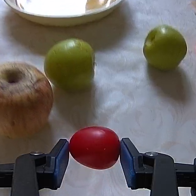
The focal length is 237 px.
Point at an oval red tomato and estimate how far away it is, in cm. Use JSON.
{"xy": [94, 147], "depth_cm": 13.2}
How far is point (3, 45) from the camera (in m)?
0.29
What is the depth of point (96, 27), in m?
0.32
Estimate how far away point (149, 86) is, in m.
0.27
